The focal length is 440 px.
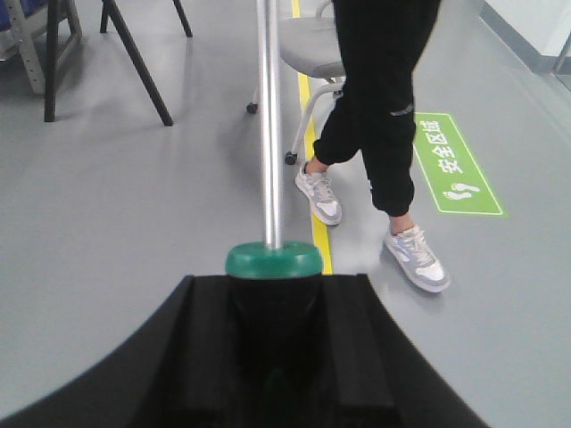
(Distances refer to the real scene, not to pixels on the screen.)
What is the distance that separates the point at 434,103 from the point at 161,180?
4.874ft

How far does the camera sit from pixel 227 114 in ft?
6.981

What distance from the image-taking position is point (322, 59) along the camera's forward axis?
5.390ft

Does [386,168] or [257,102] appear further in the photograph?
[257,102]

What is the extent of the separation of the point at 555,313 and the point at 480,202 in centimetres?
50.9

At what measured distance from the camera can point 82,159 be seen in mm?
1816

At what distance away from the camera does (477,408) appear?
1160 mm

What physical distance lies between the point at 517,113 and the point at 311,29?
1247 mm

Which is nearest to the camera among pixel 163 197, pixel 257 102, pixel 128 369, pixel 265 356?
pixel 128 369

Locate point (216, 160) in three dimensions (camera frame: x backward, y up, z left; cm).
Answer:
(-186.0, 13.9, 25.5)

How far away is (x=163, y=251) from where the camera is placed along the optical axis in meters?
1.485

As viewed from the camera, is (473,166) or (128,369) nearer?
(128,369)

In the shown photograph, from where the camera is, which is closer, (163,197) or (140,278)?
(140,278)

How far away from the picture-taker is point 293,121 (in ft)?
6.940

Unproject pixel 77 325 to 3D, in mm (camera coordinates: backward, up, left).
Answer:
(-1271, -380, 572)

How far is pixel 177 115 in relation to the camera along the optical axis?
2.096m

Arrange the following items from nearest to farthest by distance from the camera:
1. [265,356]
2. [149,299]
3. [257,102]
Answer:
1. [265,356]
2. [149,299]
3. [257,102]

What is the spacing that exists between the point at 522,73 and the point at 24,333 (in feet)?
9.491

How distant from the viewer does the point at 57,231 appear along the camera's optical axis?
1526 mm

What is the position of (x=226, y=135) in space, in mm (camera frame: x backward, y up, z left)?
(-2005, 267, 230)

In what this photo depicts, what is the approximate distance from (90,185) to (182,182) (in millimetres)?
347

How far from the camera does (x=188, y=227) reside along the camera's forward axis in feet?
5.153

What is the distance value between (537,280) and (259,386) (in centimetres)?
167.6
